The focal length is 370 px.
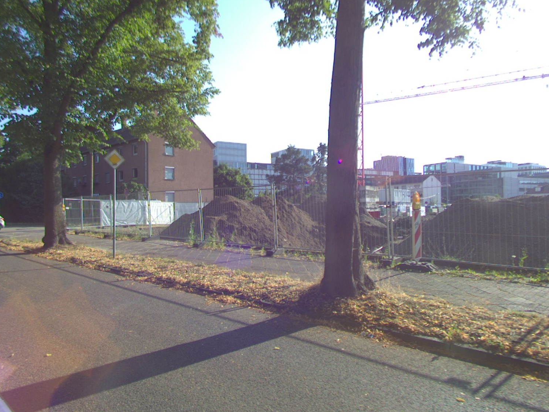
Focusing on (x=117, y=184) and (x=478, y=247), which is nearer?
(x=478, y=247)

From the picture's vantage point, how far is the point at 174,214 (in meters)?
31.2

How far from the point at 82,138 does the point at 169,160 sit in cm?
2839

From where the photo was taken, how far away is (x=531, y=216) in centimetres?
1439

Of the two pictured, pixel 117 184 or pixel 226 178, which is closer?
pixel 117 184

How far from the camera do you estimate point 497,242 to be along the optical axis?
45.8ft

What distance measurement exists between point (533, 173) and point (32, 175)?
135 feet

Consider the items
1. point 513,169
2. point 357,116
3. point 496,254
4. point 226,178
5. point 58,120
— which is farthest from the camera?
point 226,178

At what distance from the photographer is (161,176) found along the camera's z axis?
135 ft

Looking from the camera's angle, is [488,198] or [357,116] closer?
[357,116]

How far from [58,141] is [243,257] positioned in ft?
24.7

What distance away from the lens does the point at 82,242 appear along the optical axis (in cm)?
1560

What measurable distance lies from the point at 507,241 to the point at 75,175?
5399 centimetres

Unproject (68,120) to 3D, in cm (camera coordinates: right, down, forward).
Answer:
(-670, -270, 1177)

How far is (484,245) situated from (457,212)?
2.54m

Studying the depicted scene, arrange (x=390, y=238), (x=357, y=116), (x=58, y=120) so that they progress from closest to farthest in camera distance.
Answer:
(x=357, y=116), (x=58, y=120), (x=390, y=238)

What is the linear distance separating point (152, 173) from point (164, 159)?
2327 mm

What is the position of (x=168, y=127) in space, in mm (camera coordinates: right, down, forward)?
(-4629, -3302, 15863)

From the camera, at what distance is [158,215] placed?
96.9ft

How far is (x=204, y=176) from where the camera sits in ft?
151

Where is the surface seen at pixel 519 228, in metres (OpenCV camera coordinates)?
(9.26, 0.83, 14.13)

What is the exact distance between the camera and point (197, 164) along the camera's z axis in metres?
45.1

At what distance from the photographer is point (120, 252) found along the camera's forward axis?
11.3 meters
